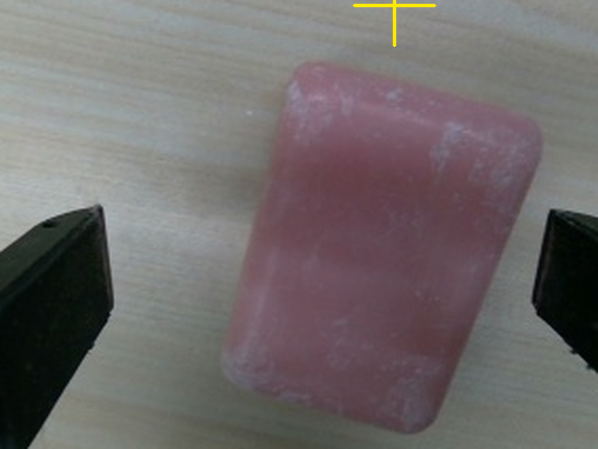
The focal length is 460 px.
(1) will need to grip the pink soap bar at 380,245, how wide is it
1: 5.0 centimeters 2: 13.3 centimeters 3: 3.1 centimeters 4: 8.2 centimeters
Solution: 1: 5.0 centimeters
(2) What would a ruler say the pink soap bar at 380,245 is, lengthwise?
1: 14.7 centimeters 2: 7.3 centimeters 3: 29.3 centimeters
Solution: 2: 7.3 centimeters
